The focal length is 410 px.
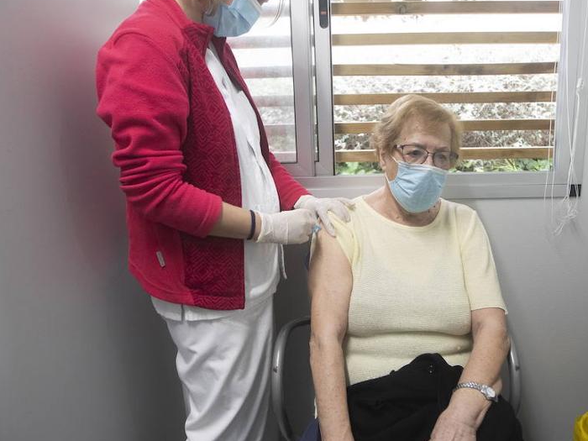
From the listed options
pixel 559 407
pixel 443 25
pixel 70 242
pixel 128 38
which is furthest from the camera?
pixel 559 407

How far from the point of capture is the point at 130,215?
1047mm

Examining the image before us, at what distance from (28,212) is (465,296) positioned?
1051 mm

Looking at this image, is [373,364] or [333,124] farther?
[333,124]

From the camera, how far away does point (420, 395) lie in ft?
3.25

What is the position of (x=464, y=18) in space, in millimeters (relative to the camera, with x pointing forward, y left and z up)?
(1271, -585, 687)

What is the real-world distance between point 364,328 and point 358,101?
77cm

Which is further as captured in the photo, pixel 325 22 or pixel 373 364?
pixel 325 22

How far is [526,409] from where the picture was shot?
1.55 m

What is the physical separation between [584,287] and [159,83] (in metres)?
1.52

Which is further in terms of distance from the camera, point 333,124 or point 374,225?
point 333,124

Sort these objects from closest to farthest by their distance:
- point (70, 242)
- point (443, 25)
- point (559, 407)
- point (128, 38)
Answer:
point (128, 38) < point (70, 242) < point (443, 25) < point (559, 407)

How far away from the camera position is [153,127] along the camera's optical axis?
831 millimetres

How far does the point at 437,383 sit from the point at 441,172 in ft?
1.77

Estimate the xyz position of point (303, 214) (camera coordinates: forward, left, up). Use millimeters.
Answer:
(1055, -34, 18)

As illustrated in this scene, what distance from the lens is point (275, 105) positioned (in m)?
1.45

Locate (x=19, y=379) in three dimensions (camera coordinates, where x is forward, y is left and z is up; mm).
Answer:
(938, 523, -306)

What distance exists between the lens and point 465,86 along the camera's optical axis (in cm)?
133

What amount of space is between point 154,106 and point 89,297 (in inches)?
22.2

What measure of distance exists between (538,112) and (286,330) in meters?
1.12

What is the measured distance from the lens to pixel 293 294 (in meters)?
1.53

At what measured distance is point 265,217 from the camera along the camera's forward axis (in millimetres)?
981

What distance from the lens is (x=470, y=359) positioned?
1.04 meters
